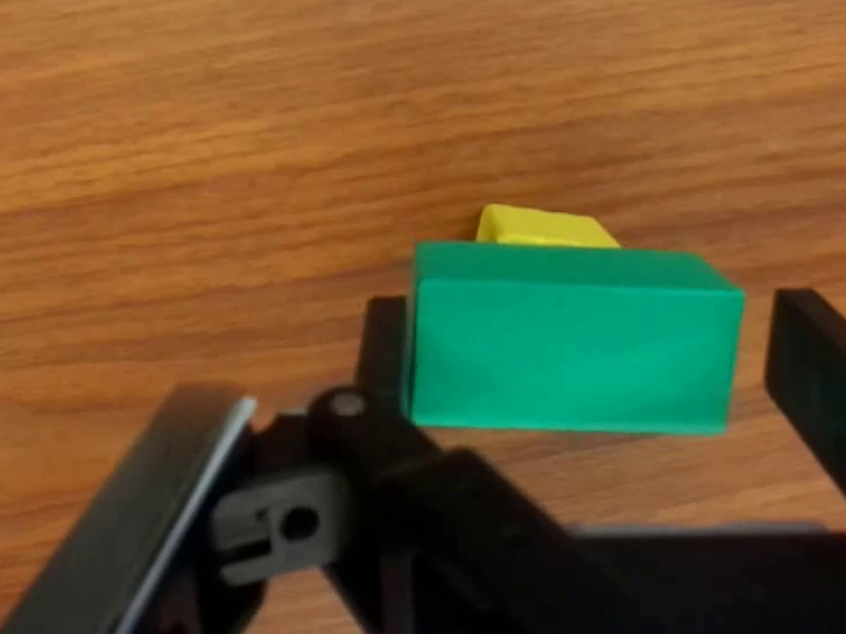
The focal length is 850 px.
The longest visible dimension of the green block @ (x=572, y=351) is 5.8 centimeters.
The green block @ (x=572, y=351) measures 3.6 centimeters across.
